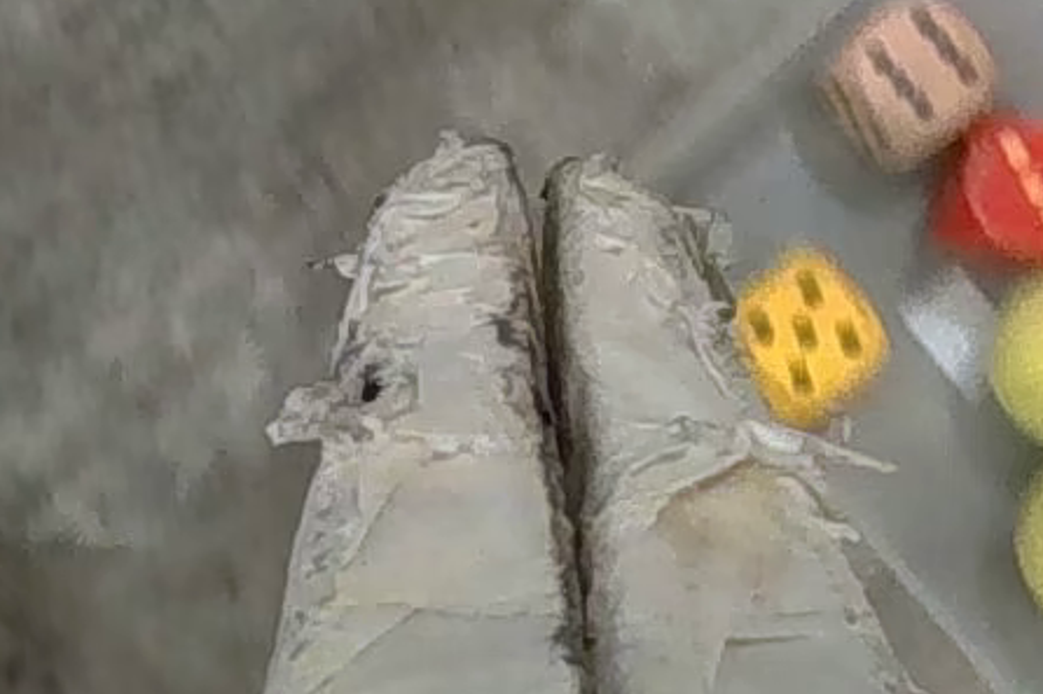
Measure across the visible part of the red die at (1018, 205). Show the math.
Actual size: about 5.2 cm
Edges: (1004, 262), (1040, 119)
Size in the image = sqrt((1040 - 1004)^2 + (262 - 119)^2) = 147 px
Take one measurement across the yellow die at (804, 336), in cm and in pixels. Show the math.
Actual size: about 5.3 cm
Edges: (756, 278), (853, 396)
Size in the image = sqrt((853 - 756)^2 + (396 - 278)^2) = 153 px
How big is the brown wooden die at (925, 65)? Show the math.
Actual size: about 5.5 cm
Edges: (847, 130), (972, 28)
Size in the image = sqrt((972 - 847)^2 + (130 - 28)^2) = 161 px
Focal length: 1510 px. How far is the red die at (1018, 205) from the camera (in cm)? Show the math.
Distance from the camera = focal length * actual size / size in the image = 1510 * 5.2 / 147 = 53.4 cm
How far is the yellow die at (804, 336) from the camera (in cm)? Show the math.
Distance from the camera = focal length * actual size / size in the image = 1510 * 5.3 / 153 = 52.3 cm
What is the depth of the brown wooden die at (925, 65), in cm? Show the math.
Distance from the camera = focal length * actual size / size in the image = 1510 * 5.5 / 161 = 51.6 cm
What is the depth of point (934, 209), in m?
0.56
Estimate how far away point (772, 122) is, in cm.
58.6
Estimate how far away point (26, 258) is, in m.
0.60
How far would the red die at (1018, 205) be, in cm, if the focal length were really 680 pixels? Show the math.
Distance from the camera = focal length * actual size / size in the image = 680 * 5.2 / 147 = 24.1 cm
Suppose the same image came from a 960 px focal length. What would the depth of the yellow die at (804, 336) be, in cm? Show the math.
Distance from the camera = focal length * actual size / size in the image = 960 * 5.3 / 153 = 33.3 cm
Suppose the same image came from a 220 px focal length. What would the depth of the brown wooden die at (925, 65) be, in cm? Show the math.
Distance from the camera = focal length * actual size / size in the image = 220 * 5.5 / 161 = 7.5 cm
